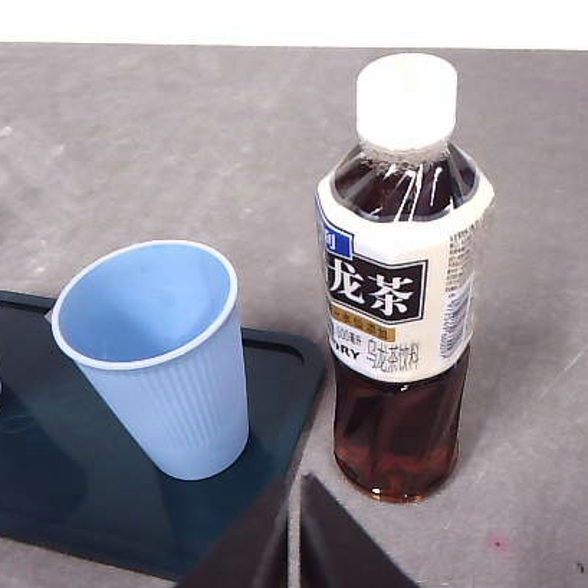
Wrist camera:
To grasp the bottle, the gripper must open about 5 centimeters.
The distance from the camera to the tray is 35 centimeters.
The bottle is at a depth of 20 centimeters.
